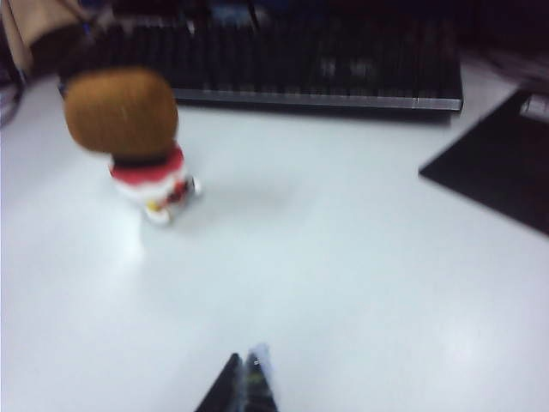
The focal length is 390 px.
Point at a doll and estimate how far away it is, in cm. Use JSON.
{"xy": [121, 111], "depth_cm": 22.9}
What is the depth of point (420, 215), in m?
0.287
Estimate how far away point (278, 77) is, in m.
0.394
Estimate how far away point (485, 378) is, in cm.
19.9
